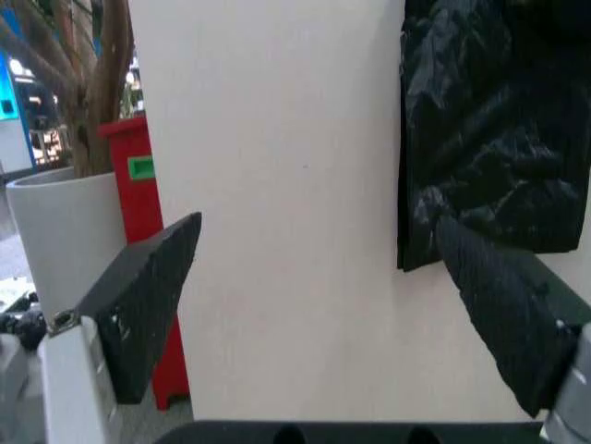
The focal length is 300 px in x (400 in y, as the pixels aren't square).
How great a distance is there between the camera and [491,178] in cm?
47.6

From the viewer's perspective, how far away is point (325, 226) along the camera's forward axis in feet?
1.784

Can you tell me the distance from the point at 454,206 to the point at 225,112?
396mm

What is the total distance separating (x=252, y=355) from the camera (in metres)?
0.599

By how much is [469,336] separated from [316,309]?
29.9 cm

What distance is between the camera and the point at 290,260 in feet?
1.832

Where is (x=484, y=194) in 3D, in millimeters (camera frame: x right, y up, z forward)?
(307, 36, 482)

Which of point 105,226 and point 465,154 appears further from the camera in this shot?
point 105,226

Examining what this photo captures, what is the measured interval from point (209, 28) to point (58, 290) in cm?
66.0

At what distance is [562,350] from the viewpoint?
0.233ft

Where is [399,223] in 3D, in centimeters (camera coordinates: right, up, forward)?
(17.3, 0.1, 49.2)

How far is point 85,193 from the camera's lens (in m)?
0.724

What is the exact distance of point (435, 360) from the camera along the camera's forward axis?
23.24 inches

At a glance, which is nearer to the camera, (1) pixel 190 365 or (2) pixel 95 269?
(1) pixel 190 365

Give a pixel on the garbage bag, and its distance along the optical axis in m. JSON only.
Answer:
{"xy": [489, 121], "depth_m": 0.455}

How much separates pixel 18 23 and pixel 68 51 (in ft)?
0.327

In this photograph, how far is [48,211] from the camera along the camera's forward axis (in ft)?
2.354
